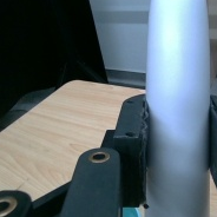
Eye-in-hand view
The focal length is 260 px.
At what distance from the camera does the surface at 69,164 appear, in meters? 0.40m
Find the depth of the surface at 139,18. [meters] 1.47m
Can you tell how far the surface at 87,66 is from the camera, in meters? 1.59m
